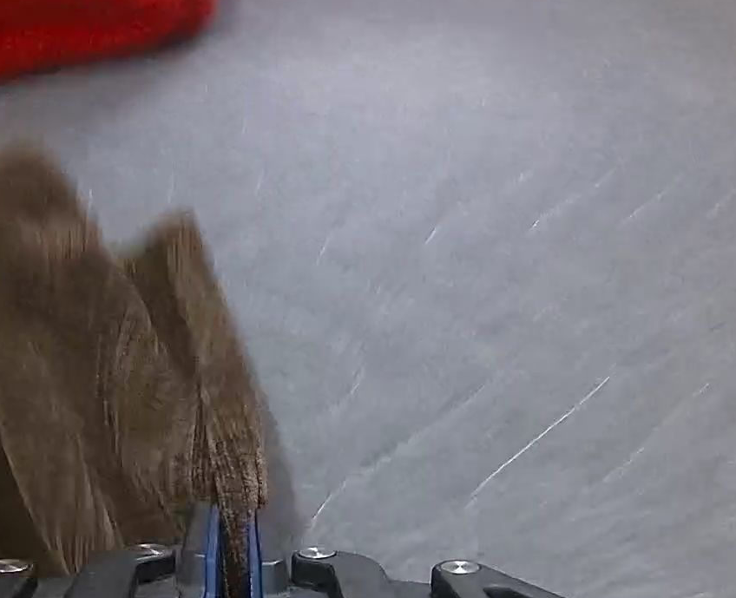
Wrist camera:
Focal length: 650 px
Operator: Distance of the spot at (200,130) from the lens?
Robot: 44.5 centimeters
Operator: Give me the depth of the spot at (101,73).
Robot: 56.1 centimeters
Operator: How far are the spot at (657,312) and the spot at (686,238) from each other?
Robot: 7.3 centimeters
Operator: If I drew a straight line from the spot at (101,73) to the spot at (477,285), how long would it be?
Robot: 44.5 centimeters
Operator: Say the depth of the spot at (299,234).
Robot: 34.4 centimeters
